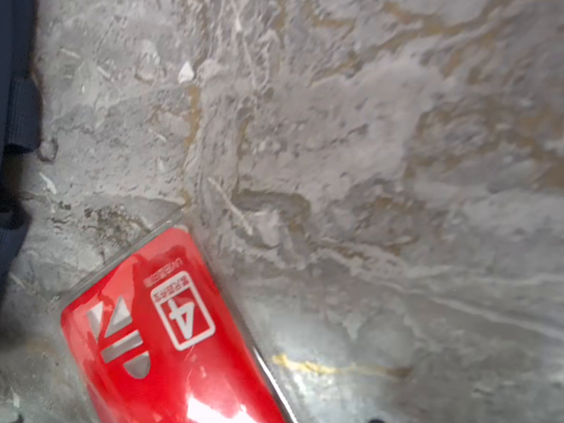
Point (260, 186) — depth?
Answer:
It's about 117 millimetres away.
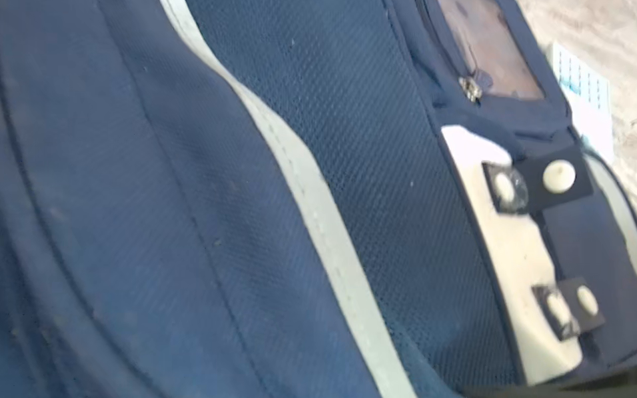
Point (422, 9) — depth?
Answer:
It's about 254 millimetres away.
